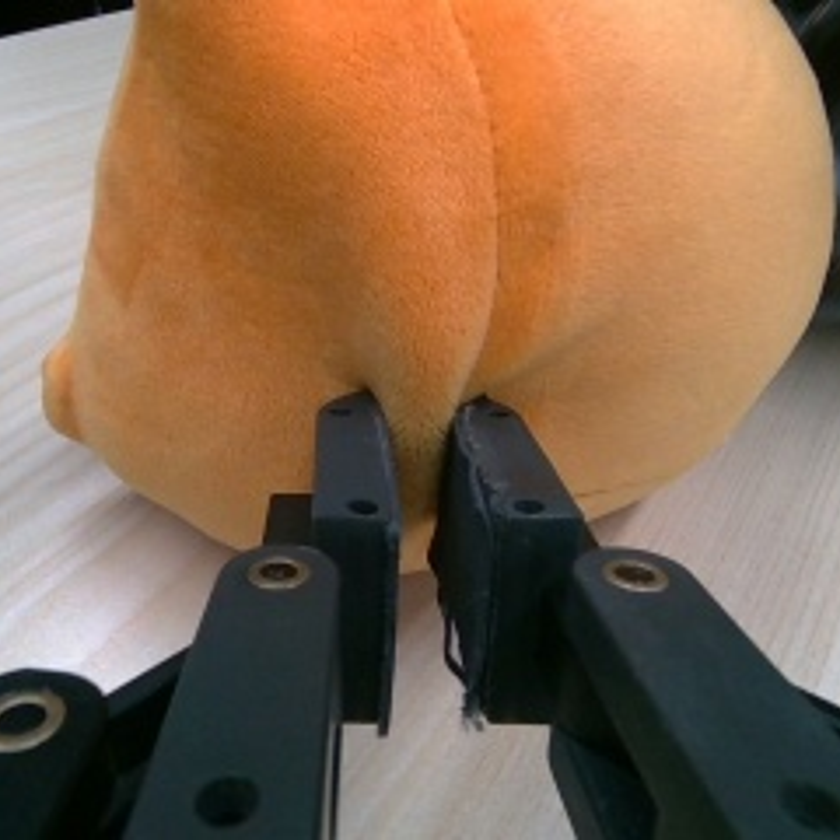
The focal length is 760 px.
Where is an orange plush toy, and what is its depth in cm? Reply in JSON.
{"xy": [453, 201], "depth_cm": 10.2}
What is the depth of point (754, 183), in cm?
11.4
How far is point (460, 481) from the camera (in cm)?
8.9
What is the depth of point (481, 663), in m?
0.080
